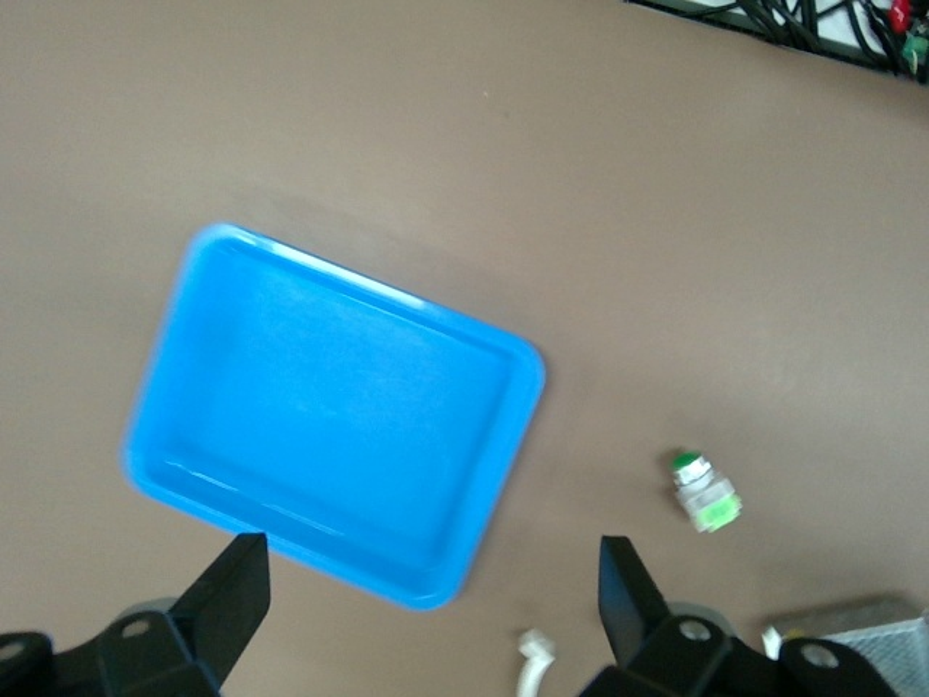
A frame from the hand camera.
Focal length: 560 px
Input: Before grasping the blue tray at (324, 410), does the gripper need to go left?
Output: Yes.
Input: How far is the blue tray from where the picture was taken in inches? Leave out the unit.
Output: 20.8
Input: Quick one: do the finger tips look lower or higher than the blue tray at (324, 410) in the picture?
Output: Lower.
